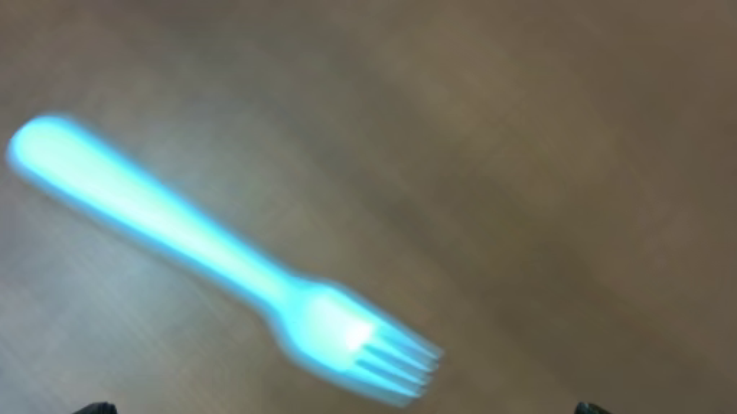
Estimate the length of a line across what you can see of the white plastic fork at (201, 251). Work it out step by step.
Actual span: about 17.4 cm
Edge pixels: (13, 135), (424, 389)
Span in pixels = sqrt((424 - 13)^2 + (389 - 135)^2) = 483 px
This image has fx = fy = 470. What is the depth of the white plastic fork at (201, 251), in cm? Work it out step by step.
Distance from the camera = focal length * actual span / span in pixels = 470 * 17.4 / 483 = 16.9 cm
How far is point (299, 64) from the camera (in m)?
0.198
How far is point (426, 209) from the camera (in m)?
0.193
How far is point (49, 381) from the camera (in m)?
0.147
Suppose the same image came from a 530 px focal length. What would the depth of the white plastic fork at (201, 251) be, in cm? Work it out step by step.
Distance from the camera = focal length * actual span / span in pixels = 530 * 17.4 / 483 = 19.1 cm
